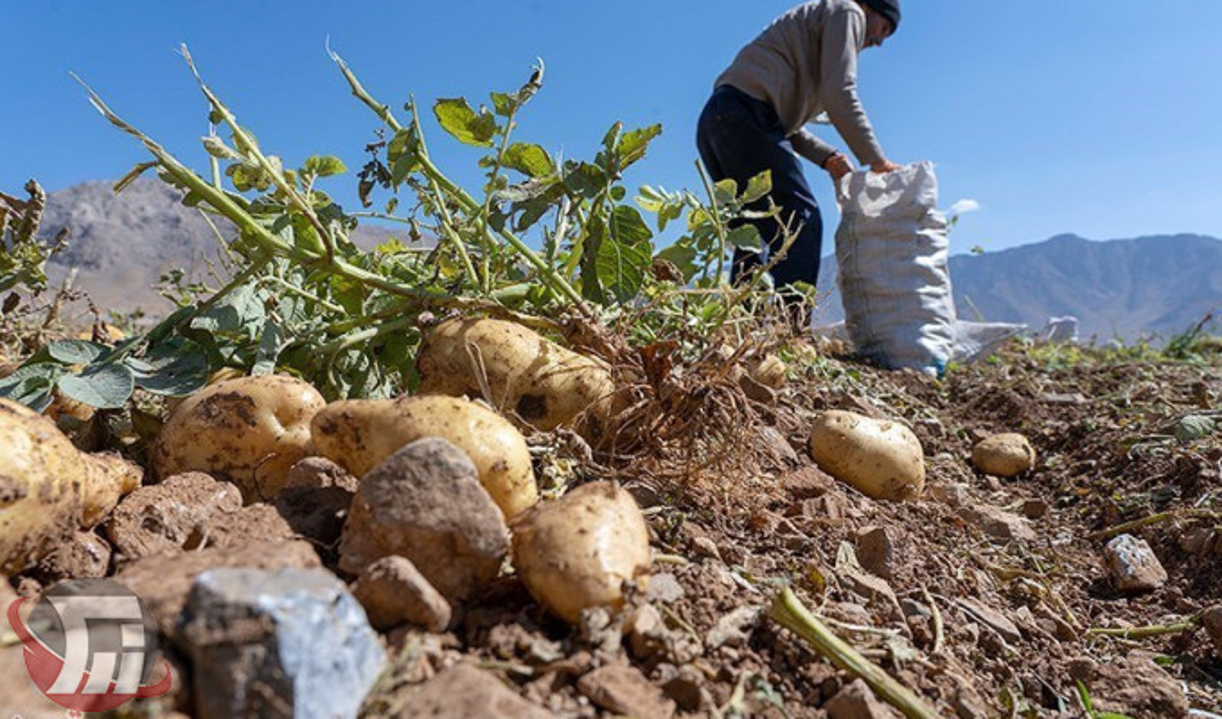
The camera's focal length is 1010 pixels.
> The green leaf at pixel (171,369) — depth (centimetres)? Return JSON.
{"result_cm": 64.5}
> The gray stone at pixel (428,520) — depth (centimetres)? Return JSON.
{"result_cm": 43.9}
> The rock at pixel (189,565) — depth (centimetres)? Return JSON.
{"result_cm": 40.5}
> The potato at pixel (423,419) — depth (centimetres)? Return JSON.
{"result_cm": 50.6}
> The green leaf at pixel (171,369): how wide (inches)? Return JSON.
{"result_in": 1.4}
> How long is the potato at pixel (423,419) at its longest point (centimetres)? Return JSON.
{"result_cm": 11.1}
